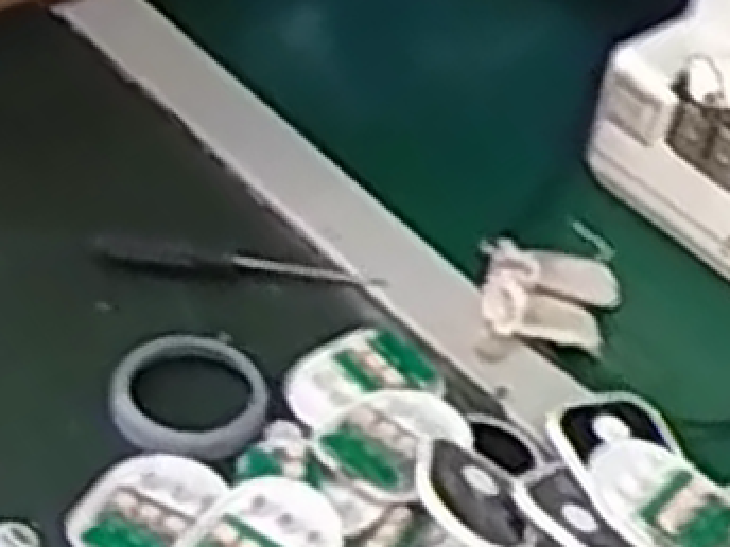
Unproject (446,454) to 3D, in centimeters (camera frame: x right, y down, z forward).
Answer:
(2.9, 6.5, 60.6)

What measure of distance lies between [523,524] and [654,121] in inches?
8.74

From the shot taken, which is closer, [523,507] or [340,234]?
[523,507]

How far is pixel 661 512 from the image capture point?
0.600 metres

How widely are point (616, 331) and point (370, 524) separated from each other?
0.200m

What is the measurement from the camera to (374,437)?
24.42 inches

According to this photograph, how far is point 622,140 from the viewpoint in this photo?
75.5 cm

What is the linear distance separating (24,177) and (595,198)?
0.259 m

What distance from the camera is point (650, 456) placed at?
633 mm

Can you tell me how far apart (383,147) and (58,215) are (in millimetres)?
236

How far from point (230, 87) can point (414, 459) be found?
26.8 centimetres

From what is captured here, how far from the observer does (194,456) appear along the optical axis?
2.053ft

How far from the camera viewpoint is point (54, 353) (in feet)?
2.161

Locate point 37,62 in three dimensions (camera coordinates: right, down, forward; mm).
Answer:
(-154, -99, 802)

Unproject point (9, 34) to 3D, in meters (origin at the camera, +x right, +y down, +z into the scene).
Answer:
(-0.169, -0.113, 0.814)

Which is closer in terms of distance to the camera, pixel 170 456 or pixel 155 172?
pixel 170 456

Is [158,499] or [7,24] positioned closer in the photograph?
[158,499]

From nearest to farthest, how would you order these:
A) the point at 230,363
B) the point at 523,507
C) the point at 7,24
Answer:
the point at 523,507 < the point at 230,363 < the point at 7,24

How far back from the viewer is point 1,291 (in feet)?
2.238

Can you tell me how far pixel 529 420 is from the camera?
0.661 meters

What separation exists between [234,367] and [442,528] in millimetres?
118

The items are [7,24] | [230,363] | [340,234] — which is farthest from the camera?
[7,24]

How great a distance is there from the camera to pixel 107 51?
0.817 metres
